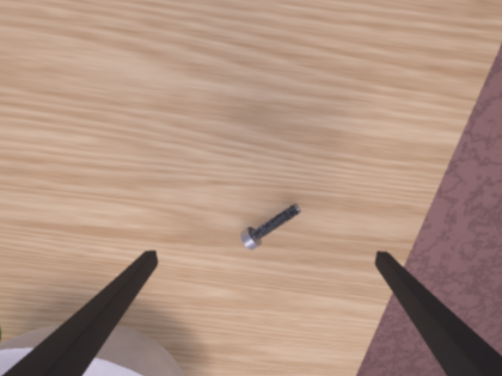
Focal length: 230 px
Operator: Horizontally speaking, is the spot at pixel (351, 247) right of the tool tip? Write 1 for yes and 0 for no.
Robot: 1
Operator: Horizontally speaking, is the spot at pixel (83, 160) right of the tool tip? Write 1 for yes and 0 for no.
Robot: 0
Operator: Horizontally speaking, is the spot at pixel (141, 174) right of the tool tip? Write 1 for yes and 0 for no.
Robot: 0
